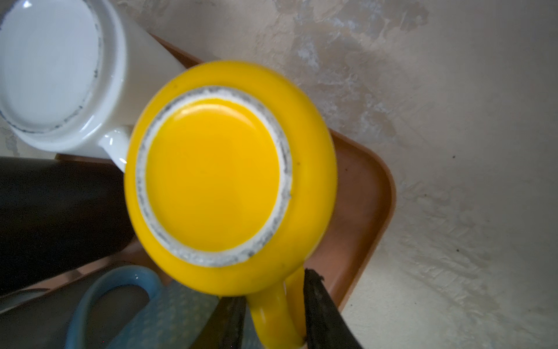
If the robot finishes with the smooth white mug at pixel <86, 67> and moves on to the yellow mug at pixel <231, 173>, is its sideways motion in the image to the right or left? right
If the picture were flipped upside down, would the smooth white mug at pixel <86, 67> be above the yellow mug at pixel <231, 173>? no
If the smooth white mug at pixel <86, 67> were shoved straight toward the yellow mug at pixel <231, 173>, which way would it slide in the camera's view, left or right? right
